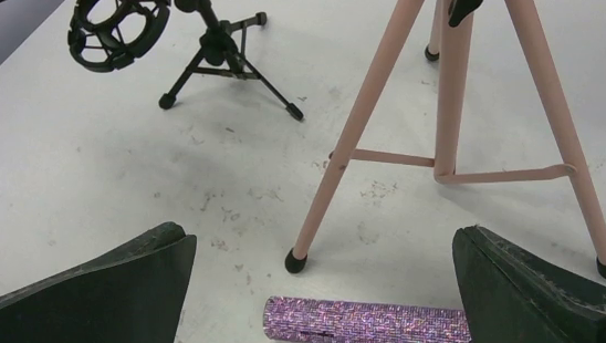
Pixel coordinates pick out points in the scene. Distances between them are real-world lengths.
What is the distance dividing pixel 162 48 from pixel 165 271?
58.5cm

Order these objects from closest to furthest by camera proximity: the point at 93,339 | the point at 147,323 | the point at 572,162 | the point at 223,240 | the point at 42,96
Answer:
the point at 93,339 < the point at 147,323 < the point at 572,162 < the point at 223,240 < the point at 42,96

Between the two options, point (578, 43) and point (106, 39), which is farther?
point (578, 43)

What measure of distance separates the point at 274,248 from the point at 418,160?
16.7 centimetres

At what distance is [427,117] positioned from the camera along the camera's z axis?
51.9cm

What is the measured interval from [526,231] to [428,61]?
228mm

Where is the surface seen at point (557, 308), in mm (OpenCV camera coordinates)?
(44, 24, 81)

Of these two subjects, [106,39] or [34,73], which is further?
[34,73]

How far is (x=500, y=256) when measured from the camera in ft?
0.362

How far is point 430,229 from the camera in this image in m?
0.459

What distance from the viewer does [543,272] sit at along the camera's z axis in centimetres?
9.6

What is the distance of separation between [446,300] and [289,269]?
0.489 ft

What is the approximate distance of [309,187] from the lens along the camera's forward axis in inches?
20.07

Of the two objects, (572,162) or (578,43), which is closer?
(572,162)

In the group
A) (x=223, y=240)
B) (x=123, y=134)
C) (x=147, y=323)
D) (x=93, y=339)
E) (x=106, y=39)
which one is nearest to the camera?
(x=93, y=339)

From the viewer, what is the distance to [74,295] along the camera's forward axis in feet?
0.290

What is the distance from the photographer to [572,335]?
0.076 m

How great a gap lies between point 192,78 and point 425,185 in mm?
327

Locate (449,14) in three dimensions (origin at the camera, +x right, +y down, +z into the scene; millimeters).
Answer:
(75, -80, 241)

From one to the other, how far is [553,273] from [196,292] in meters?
0.429

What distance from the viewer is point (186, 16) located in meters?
0.681

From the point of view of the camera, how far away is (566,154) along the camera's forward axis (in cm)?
30.7

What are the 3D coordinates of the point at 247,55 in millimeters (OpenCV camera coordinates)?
(-70, -148, 619)
